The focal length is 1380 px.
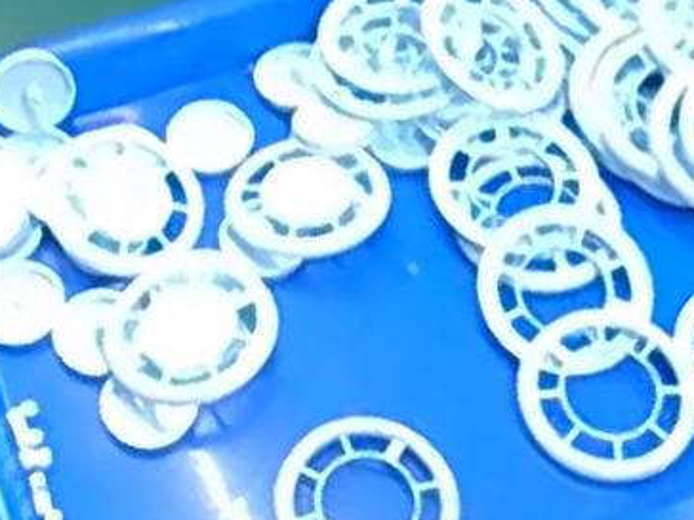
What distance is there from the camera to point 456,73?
50.6 centimetres

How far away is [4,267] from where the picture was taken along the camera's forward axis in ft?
1.559

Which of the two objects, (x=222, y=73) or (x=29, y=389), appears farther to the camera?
(x=222, y=73)

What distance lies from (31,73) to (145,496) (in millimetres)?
162

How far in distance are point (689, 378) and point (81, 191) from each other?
0.215 m

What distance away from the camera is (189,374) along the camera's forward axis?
1.447ft

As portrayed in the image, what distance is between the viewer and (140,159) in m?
0.492

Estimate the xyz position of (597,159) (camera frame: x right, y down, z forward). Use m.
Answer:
(0.088, -0.035, 0.499)

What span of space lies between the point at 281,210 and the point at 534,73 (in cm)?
11.1

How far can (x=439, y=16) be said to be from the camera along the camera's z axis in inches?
20.19

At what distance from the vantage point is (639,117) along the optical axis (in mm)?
505

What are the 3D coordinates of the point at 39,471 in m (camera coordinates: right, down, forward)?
(-0.100, 0.069, 0.442)

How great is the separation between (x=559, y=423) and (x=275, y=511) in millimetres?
97

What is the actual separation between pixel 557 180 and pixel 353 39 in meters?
0.094

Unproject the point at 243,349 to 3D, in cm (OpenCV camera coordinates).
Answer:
(-3.4, 2.9, 44.4)

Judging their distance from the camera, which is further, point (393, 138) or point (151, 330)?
point (393, 138)

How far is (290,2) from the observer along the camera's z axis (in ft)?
1.729

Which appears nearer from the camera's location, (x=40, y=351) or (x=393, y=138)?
(x=40, y=351)

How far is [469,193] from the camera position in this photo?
49.8cm

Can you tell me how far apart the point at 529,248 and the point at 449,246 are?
0.027 meters

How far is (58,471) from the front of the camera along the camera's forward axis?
1.451ft
